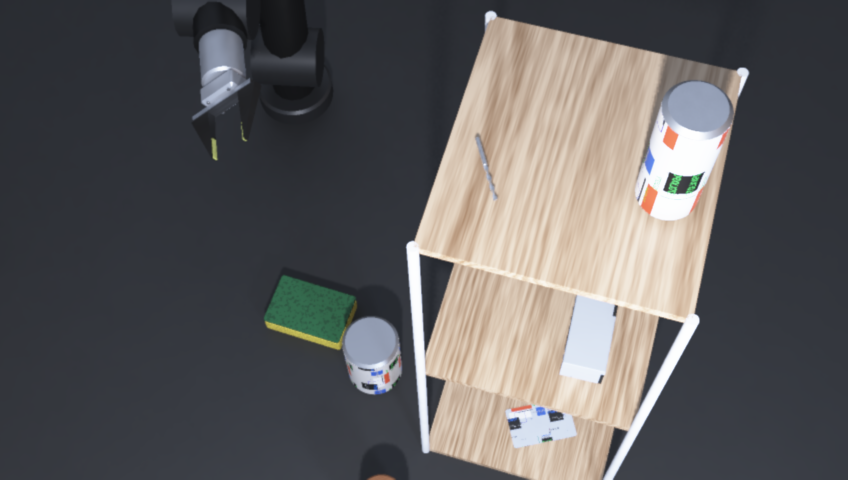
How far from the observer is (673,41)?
1.733m

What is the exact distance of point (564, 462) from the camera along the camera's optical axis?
1418 mm

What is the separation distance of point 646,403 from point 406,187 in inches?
26.55

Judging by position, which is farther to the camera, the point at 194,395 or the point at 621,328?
the point at 194,395

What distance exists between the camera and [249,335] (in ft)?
4.980

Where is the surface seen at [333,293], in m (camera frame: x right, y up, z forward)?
(-0.127, -0.075, 1.511)

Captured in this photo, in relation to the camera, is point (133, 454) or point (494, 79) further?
point (133, 454)

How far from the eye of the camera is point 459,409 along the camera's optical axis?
57.23 inches

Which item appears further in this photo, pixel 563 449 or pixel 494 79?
pixel 563 449

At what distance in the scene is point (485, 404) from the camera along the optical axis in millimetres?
1456

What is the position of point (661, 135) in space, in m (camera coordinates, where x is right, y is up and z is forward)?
(0.178, 0.079, 0.806)

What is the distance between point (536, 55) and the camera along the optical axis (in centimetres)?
97.8

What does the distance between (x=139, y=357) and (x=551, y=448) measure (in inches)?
23.05

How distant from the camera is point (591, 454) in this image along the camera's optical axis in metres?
1.422

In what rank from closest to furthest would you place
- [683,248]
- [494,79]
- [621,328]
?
[683,248], [494,79], [621,328]

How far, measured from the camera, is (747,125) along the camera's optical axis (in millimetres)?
1659

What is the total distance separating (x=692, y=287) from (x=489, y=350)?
1.127 feet

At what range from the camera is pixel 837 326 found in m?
1.507

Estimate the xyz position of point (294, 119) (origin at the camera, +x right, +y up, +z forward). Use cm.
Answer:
(-20.0, 18.6, 165.8)

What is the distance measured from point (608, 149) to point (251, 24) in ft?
2.098

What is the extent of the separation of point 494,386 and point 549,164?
0.319 metres

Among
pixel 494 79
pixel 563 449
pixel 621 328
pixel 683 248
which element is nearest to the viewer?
pixel 683 248

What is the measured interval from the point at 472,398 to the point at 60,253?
25.39 inches
